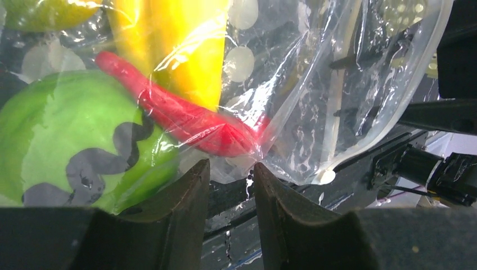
The left-right offset of the black squiggle with respect to the end effector is 6.3 centimeters to the left.
The forward distance from the fingertips along the gripper's axis to the yellow toy banana at column 169, row 32 is 2.7 centimeters.
The horizontal offset in the image from the tool tip to the yellow toy banana at column 169, row 32 is 2.8 centimeters to the left.
The lateral move that lines the hand up with the red chili is 0.9 centimeters to the left.
The forward distance from the fingertips along the gripper's axis to the red chili is 0.8 centimeters.
